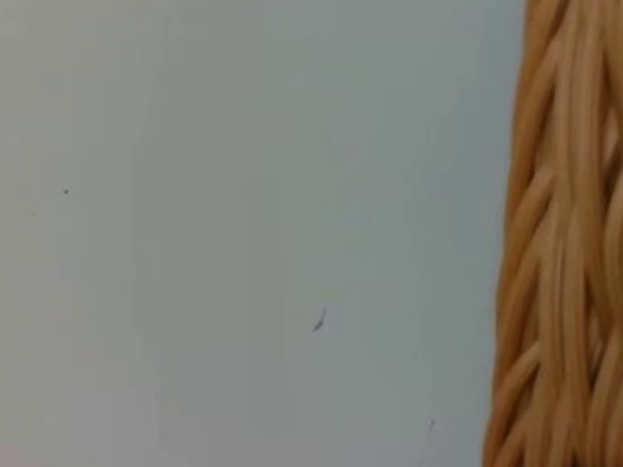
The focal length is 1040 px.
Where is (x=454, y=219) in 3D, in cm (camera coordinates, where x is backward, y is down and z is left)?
(-28.7, -0.4, -3.9)

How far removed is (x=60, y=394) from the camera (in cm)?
23.6

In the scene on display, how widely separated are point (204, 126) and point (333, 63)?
39mm

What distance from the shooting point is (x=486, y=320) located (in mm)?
293

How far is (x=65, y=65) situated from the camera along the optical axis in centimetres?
23.4

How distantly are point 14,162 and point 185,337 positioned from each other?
2.29 inches

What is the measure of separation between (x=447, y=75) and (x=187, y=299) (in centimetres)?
9.5

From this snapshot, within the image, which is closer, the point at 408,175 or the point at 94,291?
the point at 94,291

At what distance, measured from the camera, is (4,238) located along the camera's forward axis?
0.229 m

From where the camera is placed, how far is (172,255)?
0.248 metres

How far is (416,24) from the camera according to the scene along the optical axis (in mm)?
279

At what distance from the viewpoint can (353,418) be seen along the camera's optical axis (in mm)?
275

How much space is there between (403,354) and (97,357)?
0.085 meters

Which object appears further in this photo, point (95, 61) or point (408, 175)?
point (408, 175)

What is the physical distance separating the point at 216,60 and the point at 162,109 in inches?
0.73

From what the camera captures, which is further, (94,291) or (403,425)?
(403,425)

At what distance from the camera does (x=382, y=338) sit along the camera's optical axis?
278 millimetres

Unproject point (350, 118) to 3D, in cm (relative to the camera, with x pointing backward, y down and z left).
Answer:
(-27.0, -3.0, -1.0)

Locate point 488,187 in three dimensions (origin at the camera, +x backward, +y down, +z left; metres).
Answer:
(-0.293, -0.013, -0.049)

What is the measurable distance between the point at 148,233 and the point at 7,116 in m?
0.042

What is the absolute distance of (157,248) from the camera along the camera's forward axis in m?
0.246
